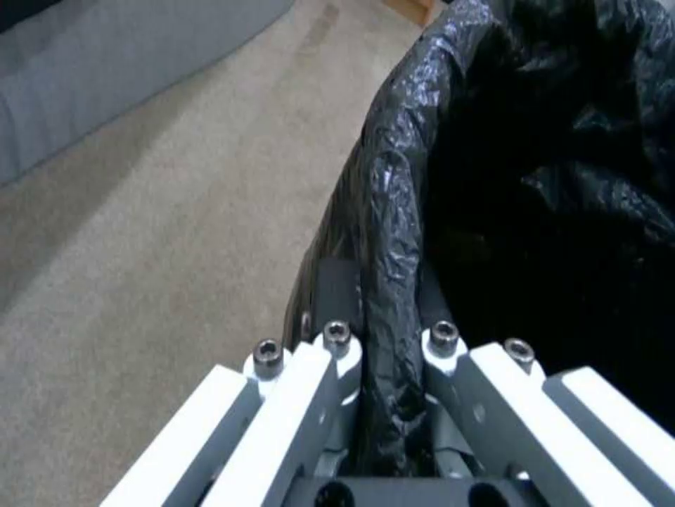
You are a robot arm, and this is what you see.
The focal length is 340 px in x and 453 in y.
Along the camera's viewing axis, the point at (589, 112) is 0.17 m out.
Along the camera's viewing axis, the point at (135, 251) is 0.47 m out.
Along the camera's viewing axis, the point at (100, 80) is 0.50 m out.
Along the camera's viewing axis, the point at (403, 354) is 0.08 m out.
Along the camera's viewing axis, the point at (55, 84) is 0.44 m out.
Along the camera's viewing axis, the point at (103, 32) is 0.47 m out.
